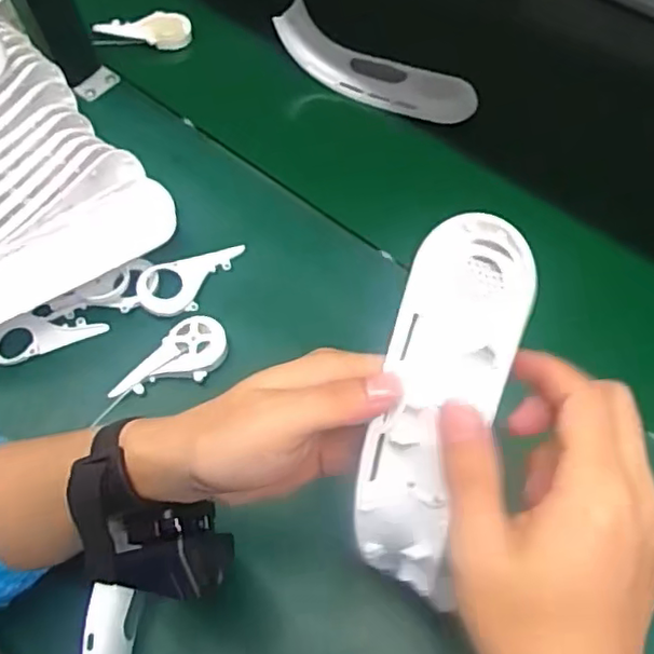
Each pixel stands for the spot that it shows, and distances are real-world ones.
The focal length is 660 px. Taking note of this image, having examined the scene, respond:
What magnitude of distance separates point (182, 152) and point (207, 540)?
0.401m

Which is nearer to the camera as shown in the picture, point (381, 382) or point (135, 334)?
point (381, 382)

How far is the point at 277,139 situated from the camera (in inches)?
29.27

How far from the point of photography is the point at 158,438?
1.010ft

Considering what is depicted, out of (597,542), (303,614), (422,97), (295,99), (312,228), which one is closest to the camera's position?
(597,542)

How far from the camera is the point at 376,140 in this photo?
0.720 m

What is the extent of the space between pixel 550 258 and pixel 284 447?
1.266ft

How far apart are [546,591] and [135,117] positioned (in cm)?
57.0

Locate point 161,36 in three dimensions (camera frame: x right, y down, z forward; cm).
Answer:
(-17.1, -30.0, 68.4)

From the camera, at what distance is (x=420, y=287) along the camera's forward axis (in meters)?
0.285

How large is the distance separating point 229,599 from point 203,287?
238 mm

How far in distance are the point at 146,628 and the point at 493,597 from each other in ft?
0.932

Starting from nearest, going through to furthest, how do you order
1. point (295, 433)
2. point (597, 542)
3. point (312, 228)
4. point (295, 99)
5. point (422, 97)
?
point (597, 542), point (295, 433), point (312, 228), point (422, 97), point (295, 99)

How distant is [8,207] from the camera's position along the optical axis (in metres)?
0.536

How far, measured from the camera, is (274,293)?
53.7 cm

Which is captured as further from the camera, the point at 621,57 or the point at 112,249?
the point at 621,57

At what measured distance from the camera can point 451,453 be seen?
9.71 inches

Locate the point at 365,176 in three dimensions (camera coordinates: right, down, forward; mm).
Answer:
(43, -168, 739)

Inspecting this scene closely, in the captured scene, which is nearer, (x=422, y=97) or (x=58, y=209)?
(x=58, y=209)

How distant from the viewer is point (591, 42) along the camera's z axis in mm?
1043

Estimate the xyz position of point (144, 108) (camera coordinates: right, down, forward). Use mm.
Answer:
(-179, -213, 646)

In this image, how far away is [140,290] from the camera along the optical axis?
528mm

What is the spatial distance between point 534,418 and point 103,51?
61.8cm
